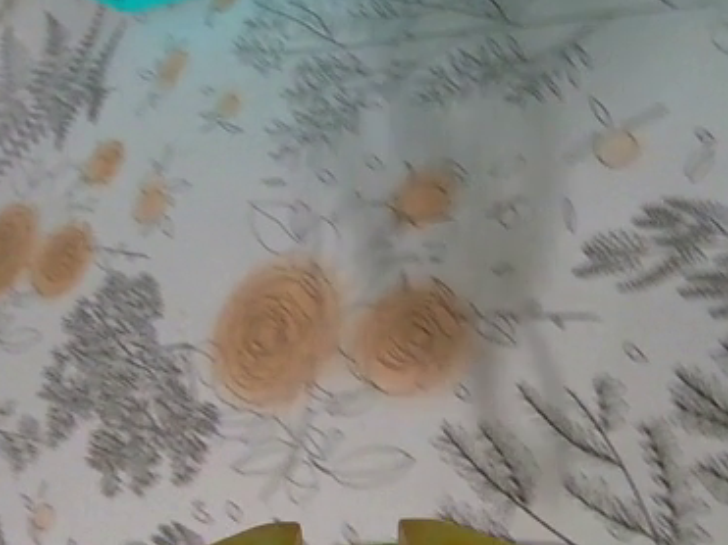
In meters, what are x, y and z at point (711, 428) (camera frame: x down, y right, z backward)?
(0.029, 0.064, -0.143)

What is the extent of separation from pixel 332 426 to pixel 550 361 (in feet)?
0.179

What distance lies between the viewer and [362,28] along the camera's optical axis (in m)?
0.235

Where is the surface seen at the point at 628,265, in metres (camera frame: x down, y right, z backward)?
(-0.001, 0.056, -0.163)

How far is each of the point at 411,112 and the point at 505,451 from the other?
9.7 cm

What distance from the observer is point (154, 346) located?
0.227 metres

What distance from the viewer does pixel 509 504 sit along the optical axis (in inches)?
6.15

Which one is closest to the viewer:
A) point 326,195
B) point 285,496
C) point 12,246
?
point 285,496

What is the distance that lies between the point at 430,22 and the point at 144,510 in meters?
0.158

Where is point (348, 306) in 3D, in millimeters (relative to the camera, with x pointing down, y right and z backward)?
(9, -4, -196)

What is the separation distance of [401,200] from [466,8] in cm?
6.1

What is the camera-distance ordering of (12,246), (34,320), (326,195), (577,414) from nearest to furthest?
1. (577,414)
2. (326,195)
3. (34,320)
4. (12,246)

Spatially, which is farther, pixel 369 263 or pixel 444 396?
pixel 369 263

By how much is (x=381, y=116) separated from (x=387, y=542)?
114mm

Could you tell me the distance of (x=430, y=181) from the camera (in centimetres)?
19.9

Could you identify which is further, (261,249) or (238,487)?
(261,249)

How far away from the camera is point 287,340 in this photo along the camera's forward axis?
202mm

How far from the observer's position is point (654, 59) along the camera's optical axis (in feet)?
0.588

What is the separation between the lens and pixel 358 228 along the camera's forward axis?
205 mm

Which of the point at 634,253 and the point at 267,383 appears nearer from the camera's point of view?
the point at 634,253

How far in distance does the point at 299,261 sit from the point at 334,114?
4.7cm

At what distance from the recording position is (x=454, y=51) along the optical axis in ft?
0.696

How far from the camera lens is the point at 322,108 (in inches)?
9.08
